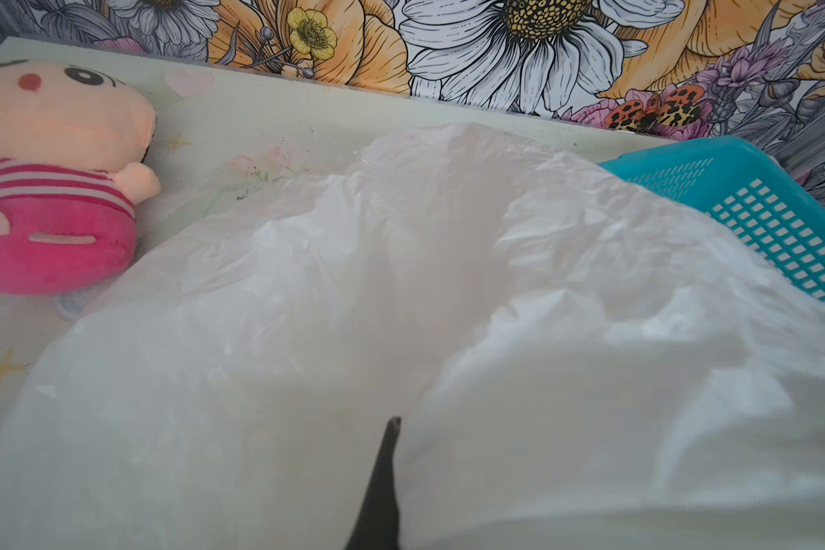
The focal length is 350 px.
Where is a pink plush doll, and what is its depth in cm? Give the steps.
Position in the image: (59, 127)
Edge pixels: (33, 294), (50, 62)
Apparent size = √((50 − 33)² + (294 − 62)²) = 233 px
Actual size ≈ 16.6 cm
Distance from the camera = focal length × actual size ÷ apparent size = 350 × 16.6 ÷ 233 = 24.9 cm
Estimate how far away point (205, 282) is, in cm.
12.6
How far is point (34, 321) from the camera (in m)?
0.25
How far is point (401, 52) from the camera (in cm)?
45.8
